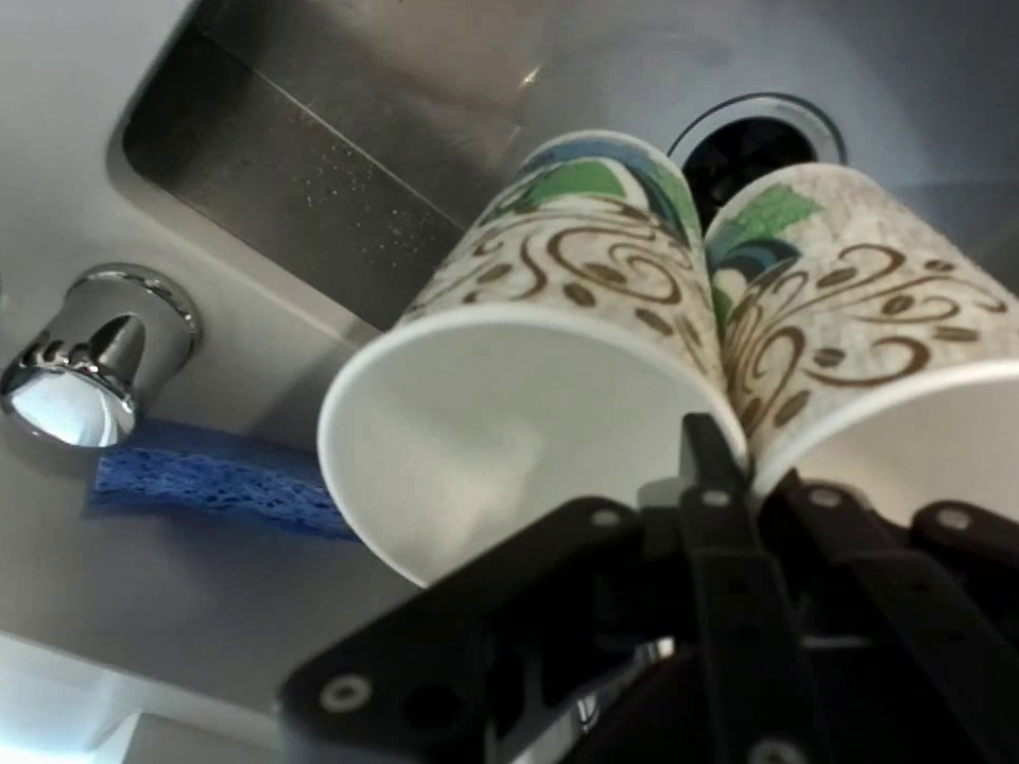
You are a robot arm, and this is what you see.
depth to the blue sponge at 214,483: 11.1 inches
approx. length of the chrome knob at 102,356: 2.7 inches
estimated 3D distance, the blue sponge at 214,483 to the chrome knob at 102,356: 2.3 inches
